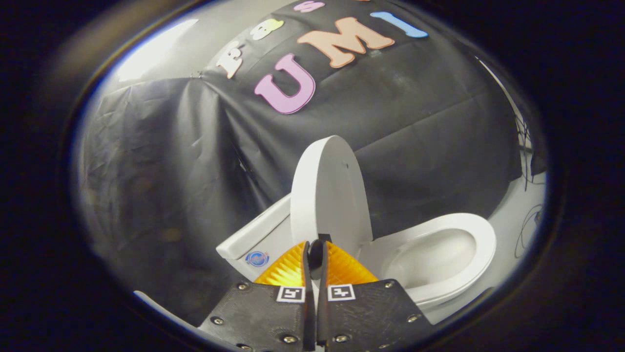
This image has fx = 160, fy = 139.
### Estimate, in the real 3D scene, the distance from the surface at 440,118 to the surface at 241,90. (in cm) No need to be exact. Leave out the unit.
101

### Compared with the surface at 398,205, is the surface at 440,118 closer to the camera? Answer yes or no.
yes

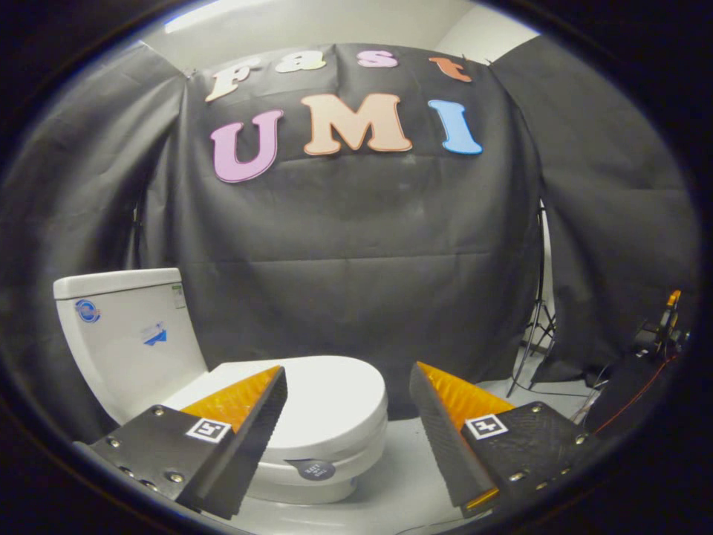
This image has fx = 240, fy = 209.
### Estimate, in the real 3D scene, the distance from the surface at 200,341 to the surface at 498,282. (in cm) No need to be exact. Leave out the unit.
114

